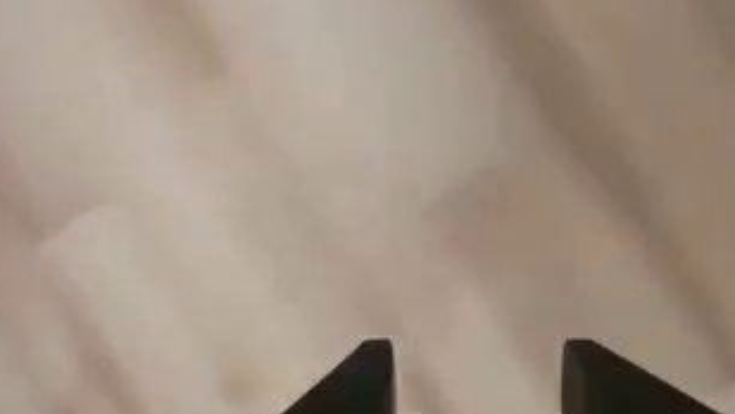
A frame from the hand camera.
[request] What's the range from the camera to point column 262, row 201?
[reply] 38.3 centimetres
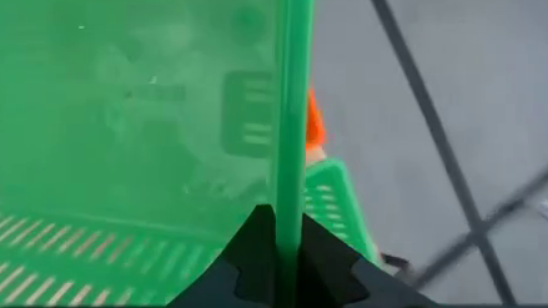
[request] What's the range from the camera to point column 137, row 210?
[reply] 20.8 centimetres
